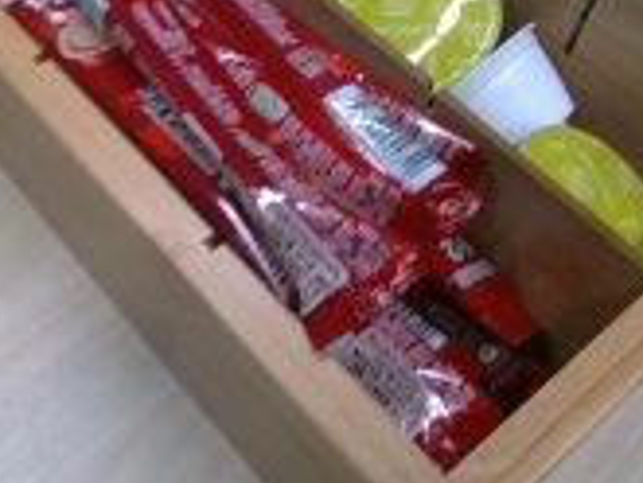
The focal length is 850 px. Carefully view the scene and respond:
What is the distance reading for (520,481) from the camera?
6.47 inches

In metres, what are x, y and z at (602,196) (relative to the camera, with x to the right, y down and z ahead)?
(0.076, -0.012, 0.240)

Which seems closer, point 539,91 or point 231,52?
point 231,52

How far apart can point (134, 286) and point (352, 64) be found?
83 millimetres

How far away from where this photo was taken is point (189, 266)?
18.2 cm

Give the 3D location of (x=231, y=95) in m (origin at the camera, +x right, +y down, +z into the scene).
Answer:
(-0.023, -0.036, 0.208)

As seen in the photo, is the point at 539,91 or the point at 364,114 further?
the point at 539,91

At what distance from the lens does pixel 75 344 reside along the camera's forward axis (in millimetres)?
249

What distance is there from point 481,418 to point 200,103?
99mm

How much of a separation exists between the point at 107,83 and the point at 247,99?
3.6 centimetres

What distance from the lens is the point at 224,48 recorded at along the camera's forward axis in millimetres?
219

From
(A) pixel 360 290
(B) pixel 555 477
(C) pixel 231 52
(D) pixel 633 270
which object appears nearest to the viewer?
(A) pixel 360 290

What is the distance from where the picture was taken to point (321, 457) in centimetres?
17.7

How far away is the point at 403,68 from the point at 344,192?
0.042 meters

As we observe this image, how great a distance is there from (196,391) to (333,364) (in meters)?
0.074

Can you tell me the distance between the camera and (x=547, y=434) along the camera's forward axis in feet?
0.557

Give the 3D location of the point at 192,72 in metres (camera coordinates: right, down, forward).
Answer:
(-0.033, -0.043, 0.212)

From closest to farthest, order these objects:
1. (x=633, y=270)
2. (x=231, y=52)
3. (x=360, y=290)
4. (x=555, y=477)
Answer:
(x=360, y=290) → (x=633, y=270) → (x=231, y=52) → (x=555, y=477)

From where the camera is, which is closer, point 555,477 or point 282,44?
point 282,44

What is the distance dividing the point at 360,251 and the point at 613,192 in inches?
3.98

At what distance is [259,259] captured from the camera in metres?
0.186

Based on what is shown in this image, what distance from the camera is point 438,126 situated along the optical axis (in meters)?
0.214

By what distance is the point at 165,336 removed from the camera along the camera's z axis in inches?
8.95
